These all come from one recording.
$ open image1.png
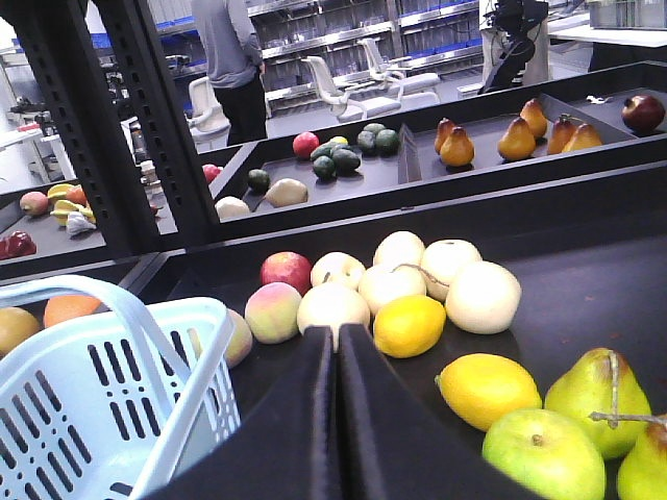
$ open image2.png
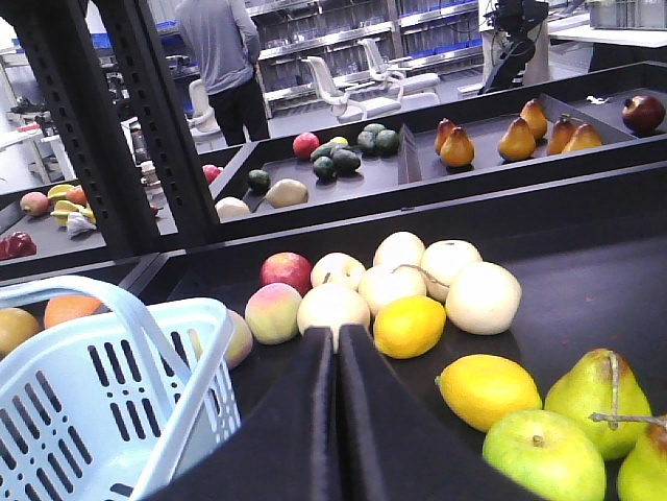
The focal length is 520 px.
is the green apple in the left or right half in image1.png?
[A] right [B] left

[A]

